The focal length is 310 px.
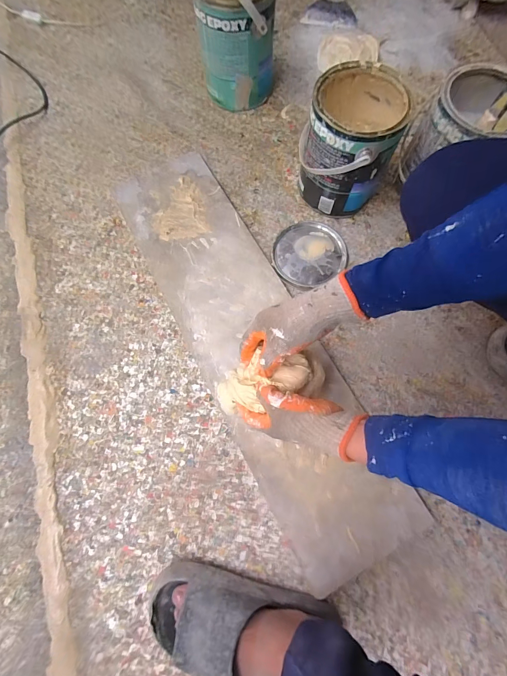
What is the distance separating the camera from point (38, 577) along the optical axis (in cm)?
48.3

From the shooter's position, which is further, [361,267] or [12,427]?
[12,427]

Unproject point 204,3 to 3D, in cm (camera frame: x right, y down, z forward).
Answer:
(-9.0, -61.7, 57.7)

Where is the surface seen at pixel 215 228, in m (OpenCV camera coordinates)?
(-0.078, -0.224, 0.640)

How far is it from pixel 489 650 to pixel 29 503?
28.80 inches

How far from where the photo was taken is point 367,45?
768 mm

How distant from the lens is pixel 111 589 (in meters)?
0.48

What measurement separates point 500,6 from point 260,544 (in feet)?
4.51

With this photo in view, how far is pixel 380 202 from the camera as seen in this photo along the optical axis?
67.6 centimetres

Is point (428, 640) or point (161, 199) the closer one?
point (428, 640)

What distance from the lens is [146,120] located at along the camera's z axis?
2.472 feet

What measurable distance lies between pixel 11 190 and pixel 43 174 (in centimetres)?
7.6

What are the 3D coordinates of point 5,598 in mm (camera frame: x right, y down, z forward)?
(-378, 396, 476)

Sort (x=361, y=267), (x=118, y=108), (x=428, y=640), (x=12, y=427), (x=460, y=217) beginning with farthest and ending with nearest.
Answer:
(x=118, y=108)
(x=12, y=427)
(x=428, y=640)
(x=361, y=267)
(x=460, y=217)

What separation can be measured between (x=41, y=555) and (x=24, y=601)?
0.06m

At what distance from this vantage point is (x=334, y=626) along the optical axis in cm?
32.6

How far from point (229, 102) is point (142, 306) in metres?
0.53

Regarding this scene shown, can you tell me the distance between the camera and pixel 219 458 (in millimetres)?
531

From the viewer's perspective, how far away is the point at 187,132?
734mm

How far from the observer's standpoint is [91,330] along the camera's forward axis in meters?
0.60

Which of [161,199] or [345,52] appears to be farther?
[345,52]

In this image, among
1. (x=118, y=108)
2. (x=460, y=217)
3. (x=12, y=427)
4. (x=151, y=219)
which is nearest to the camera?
(x=460, y=217)

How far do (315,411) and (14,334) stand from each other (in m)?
0.58
